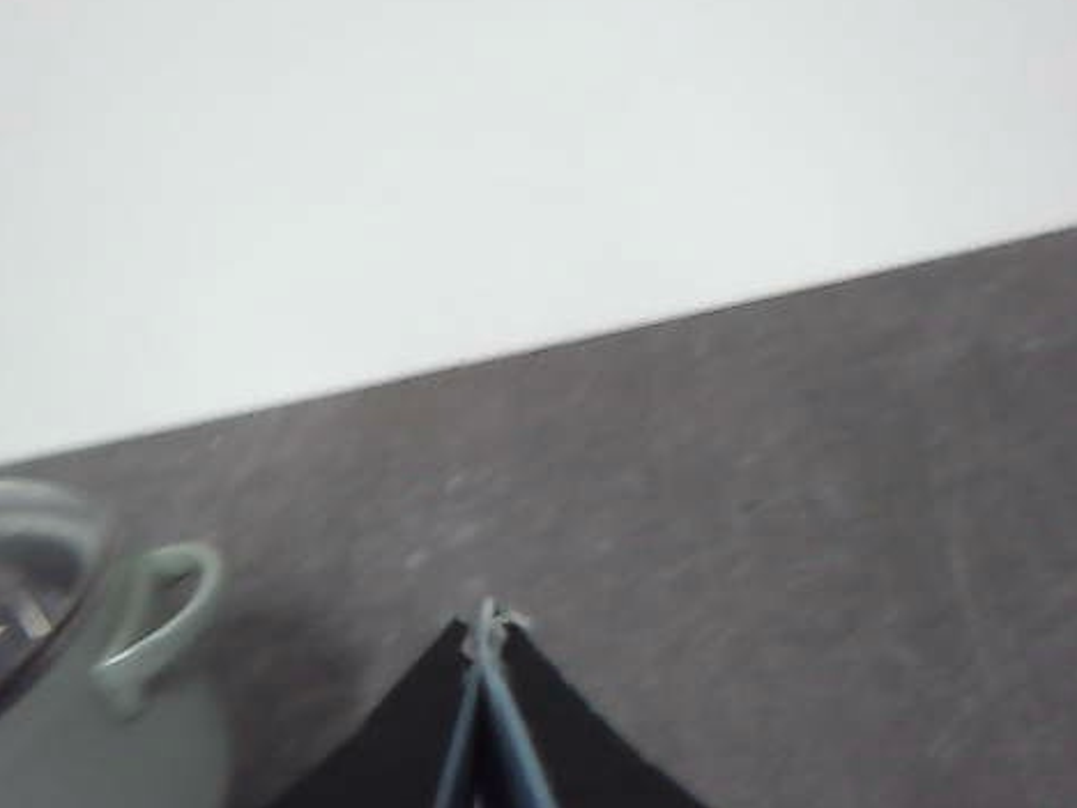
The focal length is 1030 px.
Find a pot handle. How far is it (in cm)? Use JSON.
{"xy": [139, 652], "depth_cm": 35.0}
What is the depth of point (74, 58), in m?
0.71
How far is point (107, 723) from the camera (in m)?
0.35
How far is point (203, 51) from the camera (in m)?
0.71
